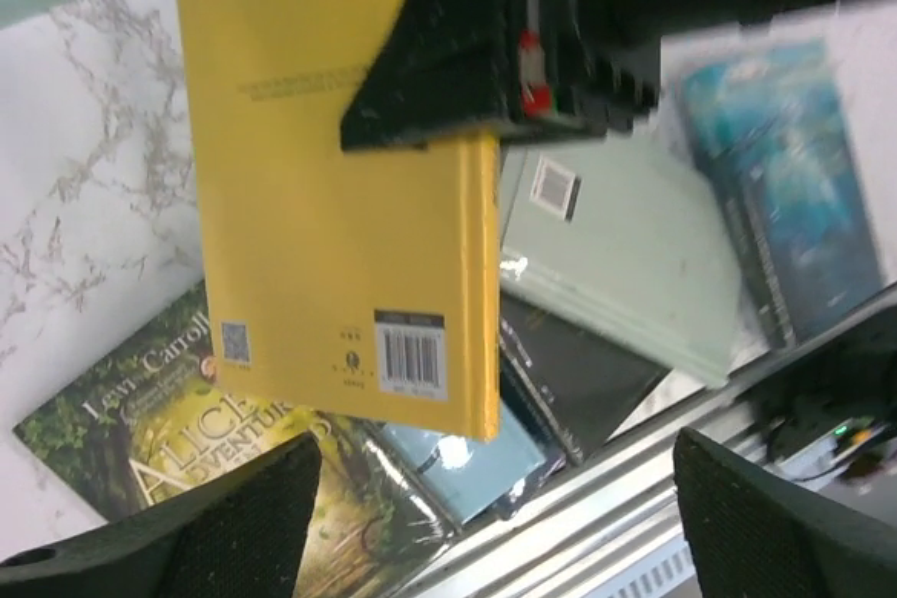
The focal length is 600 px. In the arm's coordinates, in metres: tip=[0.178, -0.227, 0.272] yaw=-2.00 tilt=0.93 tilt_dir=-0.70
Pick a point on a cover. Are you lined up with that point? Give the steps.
Cover: pixel (353, 275)
Where the gripper would land, going straight down: (422, 419)
Error right in the image ≈ -0.024 m
Error up in the image ≈ 0.055 m
Image right, in the arm's axes = (cos(yaw), sin(yaw)) = (cos(-2.00), sin(-2.00)) = (-0.416, -0.909)
Image up, in the arm's axes = (-sin(yaw), cos(yaw)) = (0.909, -0.416)
Move = error right · image right + error up · image up = -0.024 · (-0.416, -0.909) + 0.055 · (0.909, -0.416) = (0.060, -0.001) m
Goal = tip + move = (0.178, -0.227) + (0.060, -0.001) = (0.238, -0.228) m
Distance to move = √(0.060² + (-0.001)²) = 0.060 m
Lined up (within 0.02 m)? 0.060 ≥ 0.02, so no
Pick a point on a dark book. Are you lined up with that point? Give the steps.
Dark book: pixel (574, 384)
Where the gripper would land, going straight down: (422, 419)
Error right in the image ≈ 0.130 m
Error up in the image ≈ 0.009 m
Image right, in the arm's axes = (cos(yaw), sin(yaw)) = (cos(-2.00), sin(-2.00)) = (-0.416, -0.909)
Image up, in the arm's axes = (-sin(yaw), cos(yaw)) = (0.909, -0.416)
Move = error right · image right + error up · image up = 0.130 · (-0.416, -0.909) + 0.009 · (0.909, -0.416) = (-0.046, -0.122) m
Goal = tip + move = (0.178, -0.227) + (-0.046, -0.122) = (0.132, -0.349) m
Distance to move = √((-0.046)² + (-0.122)²) = 0.130 m
Lined up (within 0.02 m)? 0.130 ≥ 0.02, so no
